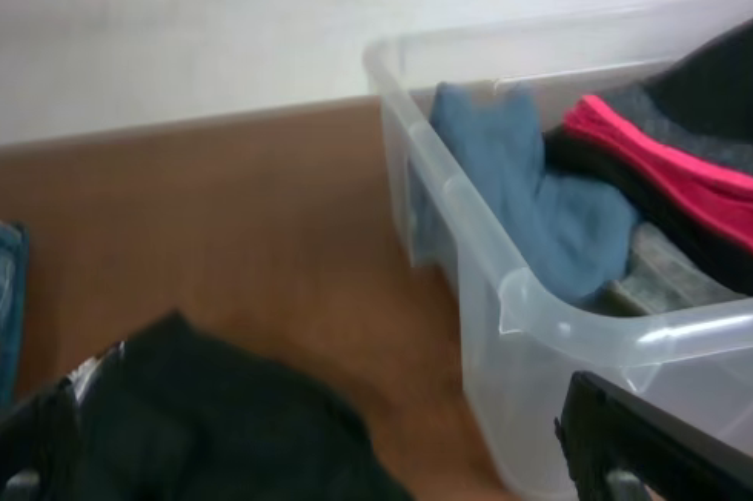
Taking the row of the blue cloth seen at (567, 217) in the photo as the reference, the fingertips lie below it.
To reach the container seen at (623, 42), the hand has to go right.
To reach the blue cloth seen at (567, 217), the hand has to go right.
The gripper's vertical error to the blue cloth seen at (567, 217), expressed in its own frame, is 2.4 inches down.
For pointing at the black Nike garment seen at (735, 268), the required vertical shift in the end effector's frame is down.
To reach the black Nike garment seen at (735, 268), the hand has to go right.
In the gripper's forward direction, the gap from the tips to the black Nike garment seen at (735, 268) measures 6.4 inches.
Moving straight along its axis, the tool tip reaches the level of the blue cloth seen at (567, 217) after 8.4 inches.
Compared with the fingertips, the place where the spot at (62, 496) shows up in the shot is lower.
